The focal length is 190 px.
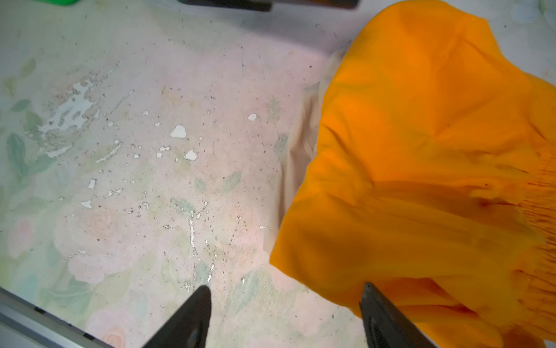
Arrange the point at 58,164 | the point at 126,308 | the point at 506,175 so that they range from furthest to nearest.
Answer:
the point at 58,164
the point at 126,308
the point at 506,175

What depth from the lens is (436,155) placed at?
182mm

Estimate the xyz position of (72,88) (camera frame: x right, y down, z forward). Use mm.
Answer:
(-292, -121, 274)

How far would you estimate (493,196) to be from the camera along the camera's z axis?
0.18 m

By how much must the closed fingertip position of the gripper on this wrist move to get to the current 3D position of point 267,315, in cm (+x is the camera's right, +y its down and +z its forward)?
(-1.6, 9.5, 13.2)

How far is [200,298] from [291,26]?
0.33 metres

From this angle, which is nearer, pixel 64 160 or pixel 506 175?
pixel 506 175

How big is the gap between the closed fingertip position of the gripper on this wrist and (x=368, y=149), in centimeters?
14.6

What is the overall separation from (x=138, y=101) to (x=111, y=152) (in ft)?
0.24

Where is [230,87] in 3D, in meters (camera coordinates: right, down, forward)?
(-0.071, -0.120, 0.271)

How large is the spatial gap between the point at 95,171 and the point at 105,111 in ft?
0.26

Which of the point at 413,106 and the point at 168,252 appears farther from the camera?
the point at 168,252

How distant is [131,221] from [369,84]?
307mm

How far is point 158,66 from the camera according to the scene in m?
0.28

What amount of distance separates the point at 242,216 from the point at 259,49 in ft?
0.72

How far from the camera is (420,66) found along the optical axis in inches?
7.21

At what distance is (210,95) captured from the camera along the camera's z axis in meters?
0.27

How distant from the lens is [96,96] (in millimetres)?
271

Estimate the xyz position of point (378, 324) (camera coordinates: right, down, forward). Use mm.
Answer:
(40, 55, 81)

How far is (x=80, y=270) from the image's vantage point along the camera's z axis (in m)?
0.24

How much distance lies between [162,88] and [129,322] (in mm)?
278

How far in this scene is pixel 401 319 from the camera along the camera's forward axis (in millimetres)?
74

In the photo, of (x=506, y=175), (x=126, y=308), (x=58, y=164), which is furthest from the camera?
(x=58, y=164)

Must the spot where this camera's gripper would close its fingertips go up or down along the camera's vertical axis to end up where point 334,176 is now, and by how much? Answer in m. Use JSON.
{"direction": "up", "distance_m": 0.053}

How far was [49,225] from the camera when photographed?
0.803ft

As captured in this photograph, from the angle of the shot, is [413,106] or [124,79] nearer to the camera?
[413,106]

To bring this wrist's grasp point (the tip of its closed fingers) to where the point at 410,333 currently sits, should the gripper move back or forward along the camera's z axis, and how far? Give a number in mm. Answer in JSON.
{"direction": "back", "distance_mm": 26}
